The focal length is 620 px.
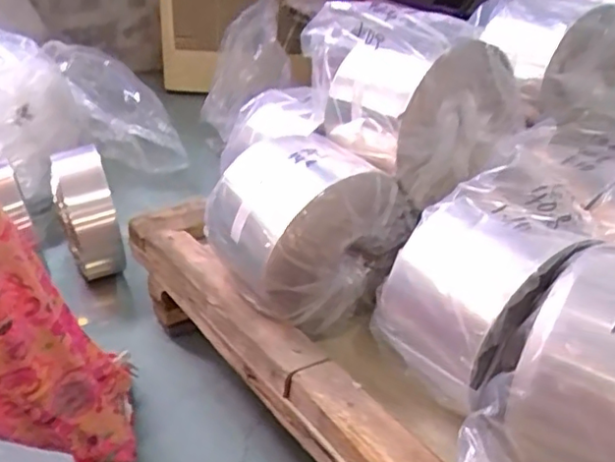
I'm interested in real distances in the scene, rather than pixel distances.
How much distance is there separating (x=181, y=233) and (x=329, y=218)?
0.33m

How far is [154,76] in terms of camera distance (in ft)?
7.30

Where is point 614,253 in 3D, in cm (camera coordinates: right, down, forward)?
(31.6, 2.3, 64.1)

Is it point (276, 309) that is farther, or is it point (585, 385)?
point (276, 309)

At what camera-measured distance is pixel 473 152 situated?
895 millimetres

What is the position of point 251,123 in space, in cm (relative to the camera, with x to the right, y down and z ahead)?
(-10.0, -19.3, 111.6)

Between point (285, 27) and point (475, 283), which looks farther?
point (285, 27)

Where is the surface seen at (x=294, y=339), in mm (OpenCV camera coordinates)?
(-17, 140, 804)

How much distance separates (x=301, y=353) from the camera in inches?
30.70

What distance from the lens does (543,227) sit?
2.256 feet

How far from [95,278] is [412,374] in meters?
0.72

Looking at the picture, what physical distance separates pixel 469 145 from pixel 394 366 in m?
0.33

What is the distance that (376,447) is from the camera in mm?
650

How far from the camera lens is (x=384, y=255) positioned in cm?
88.0

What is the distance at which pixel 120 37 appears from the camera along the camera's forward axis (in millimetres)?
2311

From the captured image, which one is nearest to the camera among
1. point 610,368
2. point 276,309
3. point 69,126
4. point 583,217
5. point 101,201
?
point 610,368

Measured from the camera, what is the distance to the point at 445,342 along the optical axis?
699 mm

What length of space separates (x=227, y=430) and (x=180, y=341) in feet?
0.65

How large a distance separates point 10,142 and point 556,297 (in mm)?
1102

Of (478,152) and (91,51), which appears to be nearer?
(478,152)

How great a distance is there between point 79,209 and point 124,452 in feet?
1.57

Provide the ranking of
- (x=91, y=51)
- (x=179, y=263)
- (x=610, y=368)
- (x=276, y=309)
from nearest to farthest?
(x=610, y=368), (x=276, y=309), (x=179, y=263), (x=91, y=51)

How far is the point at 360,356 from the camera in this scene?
820 mm
